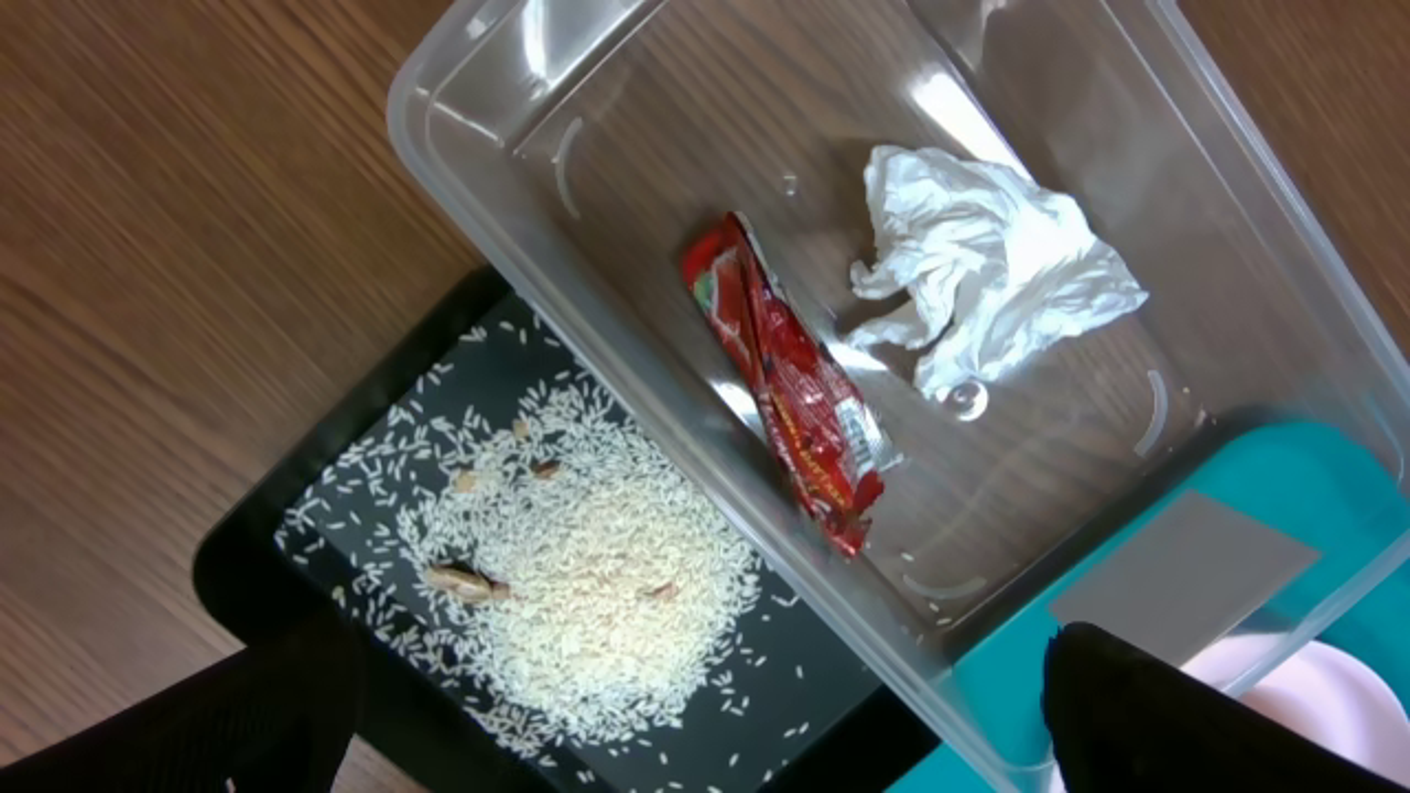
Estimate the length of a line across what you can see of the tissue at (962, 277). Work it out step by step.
True span: about 10.9 cm
Edges: (856, 263), (1144, 302)
Span in the image = sqrt((1144 - 856)^2 + (302 - 263)^2) = 291 px
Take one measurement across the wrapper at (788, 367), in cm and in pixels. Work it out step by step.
True span: about 13.4 cm
Edges: (712, 227), (869, 518)
Span in the image = sqrt((869 - 712)^2 + (518 - 227)^2) = 331 px
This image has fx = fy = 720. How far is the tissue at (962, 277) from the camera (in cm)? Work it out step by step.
Distance = focal length * true span / span in the image = 720 * 10.9 / 291 = 27.0 cm
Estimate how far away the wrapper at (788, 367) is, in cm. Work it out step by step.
Distance = focal length * true span / span in the image = 720 * 13.4 / 331 = 29.1 cm
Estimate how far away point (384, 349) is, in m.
0.294
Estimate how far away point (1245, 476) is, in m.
0.324
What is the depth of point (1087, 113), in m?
0.273
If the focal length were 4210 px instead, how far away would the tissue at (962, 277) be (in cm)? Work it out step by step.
Distance = focal length * true span / span in the image = 4210 * 10.9 / 291 = 157.7 cm
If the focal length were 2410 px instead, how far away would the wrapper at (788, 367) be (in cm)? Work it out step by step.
Distance = focal length * true span / span in the image = 2410 * 13.4 / 331 = 97.6 cm
